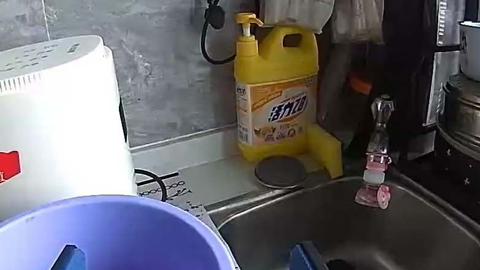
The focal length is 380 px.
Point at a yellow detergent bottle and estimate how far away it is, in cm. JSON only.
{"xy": [273, 75], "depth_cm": 55.8}
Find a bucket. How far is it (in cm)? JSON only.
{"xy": [133, 239], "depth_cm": 28.6}
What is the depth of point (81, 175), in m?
0.35
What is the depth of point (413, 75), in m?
0.54
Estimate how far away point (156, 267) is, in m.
0.28
